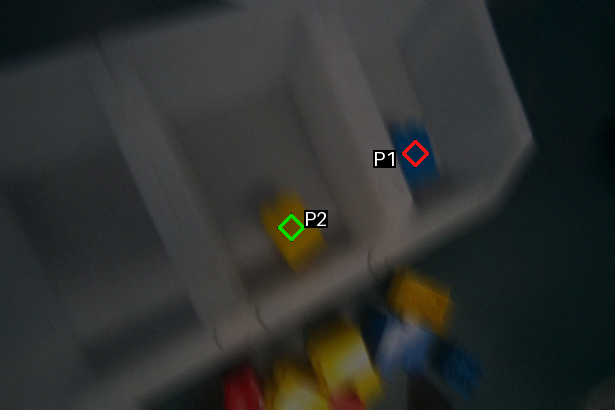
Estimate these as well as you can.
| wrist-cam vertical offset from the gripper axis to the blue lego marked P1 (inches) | 1.6 up |
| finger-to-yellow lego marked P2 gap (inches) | 4.5 |
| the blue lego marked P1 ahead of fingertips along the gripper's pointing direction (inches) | 6.2 |
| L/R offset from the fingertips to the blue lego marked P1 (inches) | 3.4 right |
